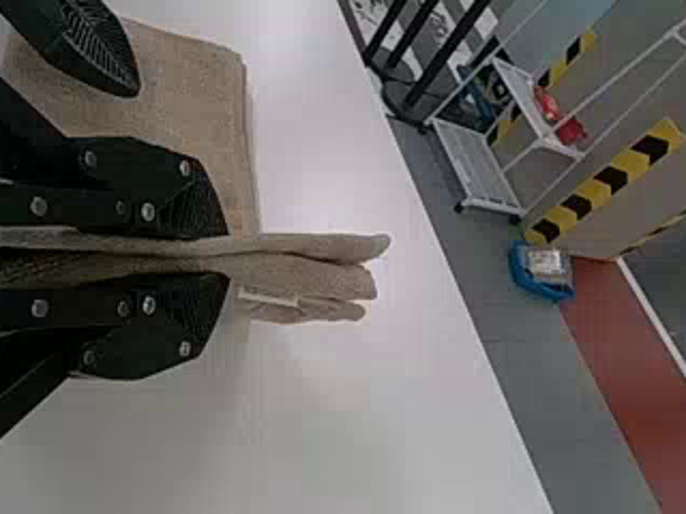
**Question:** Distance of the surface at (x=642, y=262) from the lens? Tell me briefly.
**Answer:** Around 2.87 m.

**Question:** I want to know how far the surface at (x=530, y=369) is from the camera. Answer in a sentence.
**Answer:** The depth is 1.71 m.

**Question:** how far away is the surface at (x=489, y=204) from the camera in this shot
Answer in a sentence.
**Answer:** It's about 2.12 m away.

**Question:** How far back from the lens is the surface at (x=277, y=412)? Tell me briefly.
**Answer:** Roughly 0.31 m from the viewpoint.

